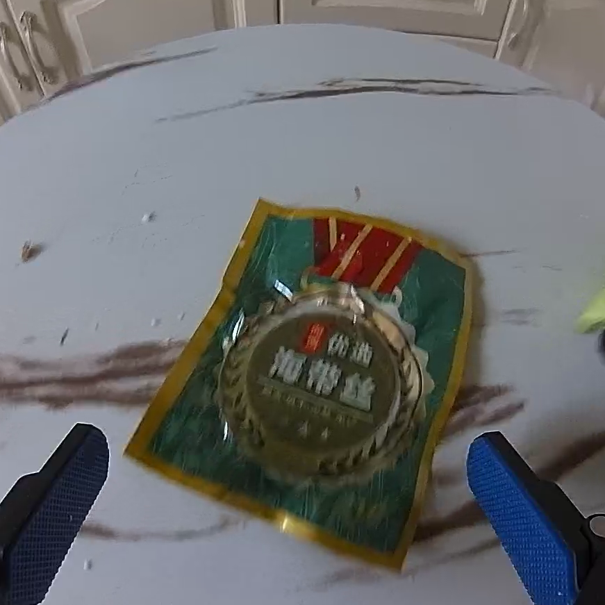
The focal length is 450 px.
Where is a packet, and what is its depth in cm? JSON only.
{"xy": [305, 403], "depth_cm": 17.9}
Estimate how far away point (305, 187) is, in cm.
24.4
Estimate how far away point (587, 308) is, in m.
0.202
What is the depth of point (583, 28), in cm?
60.1
